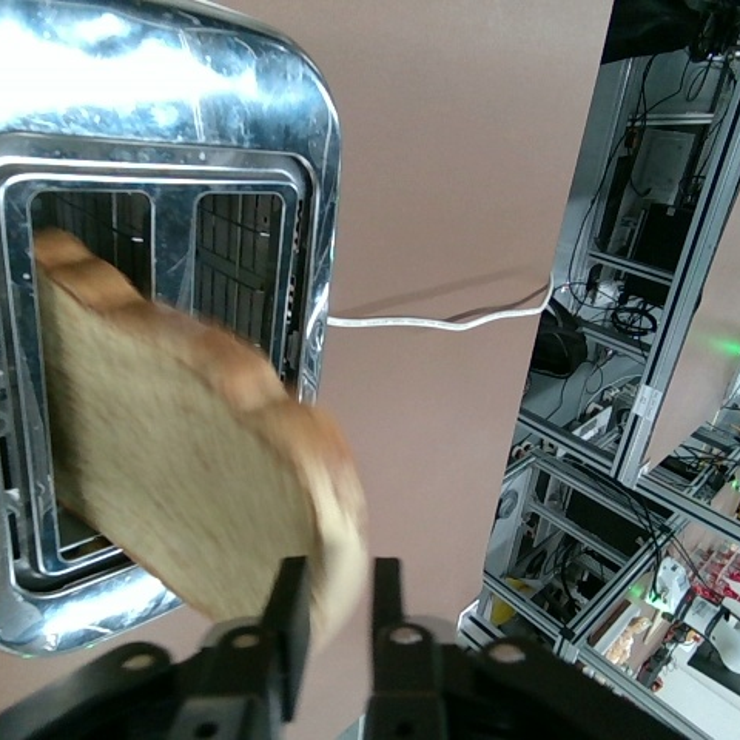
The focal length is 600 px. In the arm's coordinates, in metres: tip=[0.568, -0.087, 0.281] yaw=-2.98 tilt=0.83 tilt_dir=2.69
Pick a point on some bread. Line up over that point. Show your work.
Bread: at (178, 463)
Where the gripper would land: (325, 573)
Gap right in the picture ~ -0.015 m
Gap up in the picture ~ 0.015 m
Picture right, in the arm's axes = (cos(yaw), sin(yaw)) = (cos(-2.98), sin(-2.98)) = (-0.987, -0.161)
Picture up, in the arm's axes = (-sin(yaw), cos(yaw)) = (0.161, -0.987)
Move = gap right * picture right + gap up * picture up = -0.015 * (-0.987, -0.161) + 0.015 * (0.161, -0.987) = (0.017, -0.012) m
New position = tip + move = (0.568, -0.087) + (0.017, -0.012) = (0.585, -0.099) m
Distance to move = sqrt(0.017**2 + (-0.012)**2) = 0.021 m
Lined up before the move (within 0.02 m)? 0.021 >= 0.02, so no
